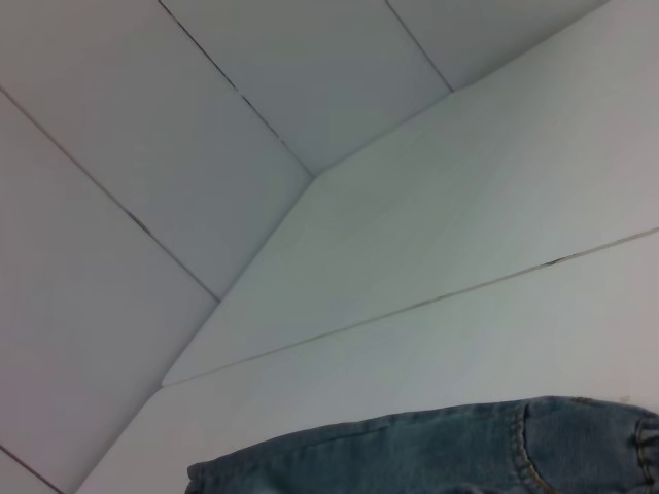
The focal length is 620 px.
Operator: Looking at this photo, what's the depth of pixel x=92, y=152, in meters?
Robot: 1.010
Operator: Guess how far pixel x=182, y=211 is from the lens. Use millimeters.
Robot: 1095
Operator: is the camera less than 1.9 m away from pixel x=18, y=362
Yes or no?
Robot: yes
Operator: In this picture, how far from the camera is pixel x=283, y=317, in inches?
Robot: 32.4
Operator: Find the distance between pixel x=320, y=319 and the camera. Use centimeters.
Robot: 73.1
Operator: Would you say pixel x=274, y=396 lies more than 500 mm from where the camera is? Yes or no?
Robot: yes
